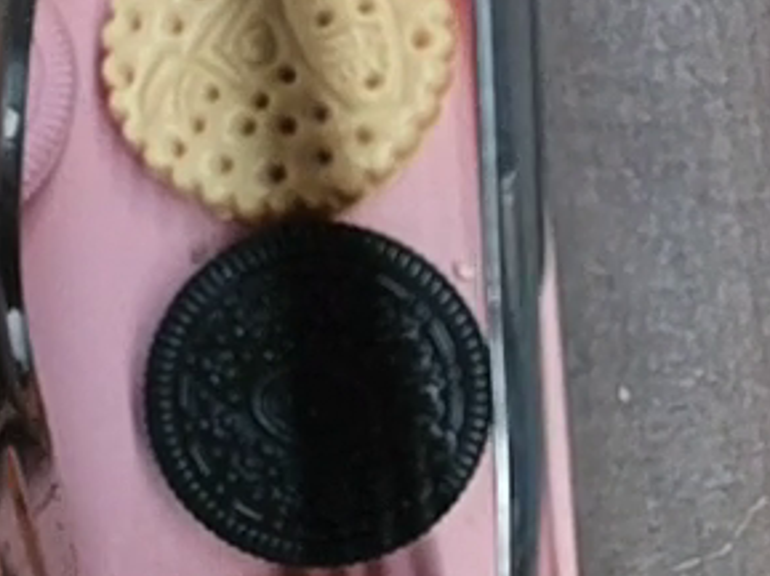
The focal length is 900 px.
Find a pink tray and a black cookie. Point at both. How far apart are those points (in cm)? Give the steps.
Pink tray: at (99, 270), depth ≈ 11.7 cm
Black cookie: at (321, 404), depth ≈ 11.4 cm
Gap in the image plane ≈ 3.7 cm
Depth gap = 11.7 - 11.4 = 0.3 cm
Distance = sqrt(gap in the image plane^2 + depth gap^2) = sqrt(3.7^2 + 0.3^2) = 3.7 cm
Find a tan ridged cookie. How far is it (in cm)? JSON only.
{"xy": [278, 36], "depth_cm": 10.8}
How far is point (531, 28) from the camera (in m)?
0.123
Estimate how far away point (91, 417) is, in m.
0.118
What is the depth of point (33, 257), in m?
0.115
